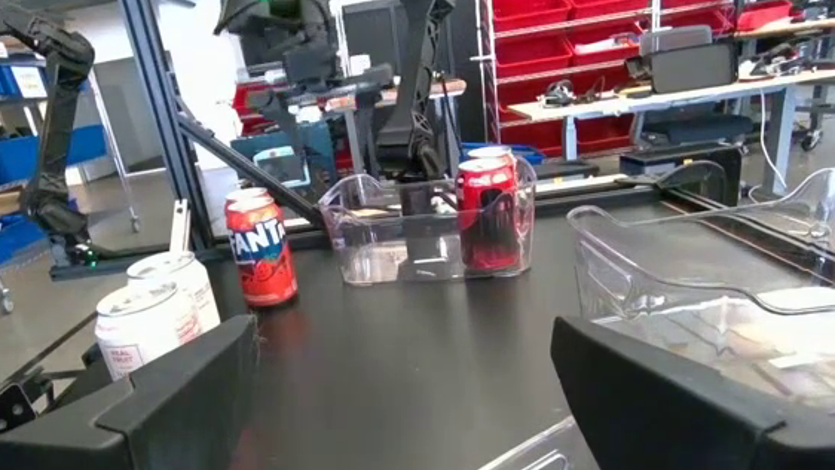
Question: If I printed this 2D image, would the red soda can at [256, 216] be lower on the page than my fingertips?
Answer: no

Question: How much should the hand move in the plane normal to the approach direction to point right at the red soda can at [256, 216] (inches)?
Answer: left 5.1 in, down 3.9 in

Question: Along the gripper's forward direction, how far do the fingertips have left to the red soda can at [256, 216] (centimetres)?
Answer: around 41.9 cm

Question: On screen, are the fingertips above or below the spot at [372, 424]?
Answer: above

